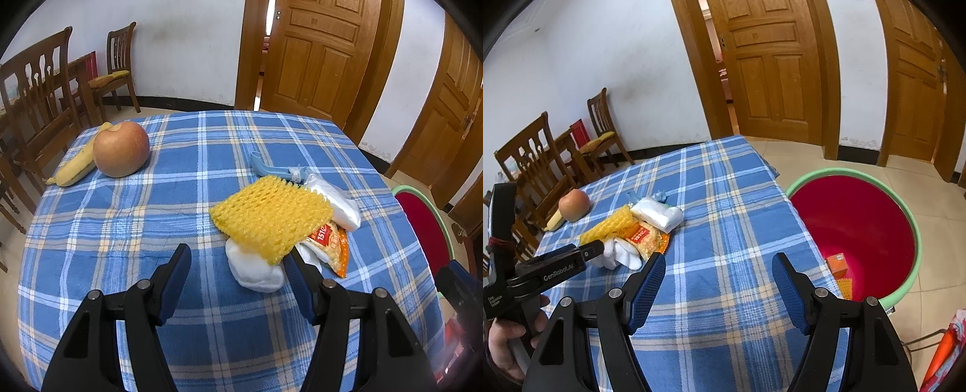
Q: Out of the orange box at (837, 263) and pixel (591, 87), which one is the farther away?
A: Pixel (591, 87).
Q: Give me the depth of pixel (797, 301). (in mm)
A: 73 mm.
Q: Give me the depth of pixel (625, 63). (in mm)
A: 1098 mm.
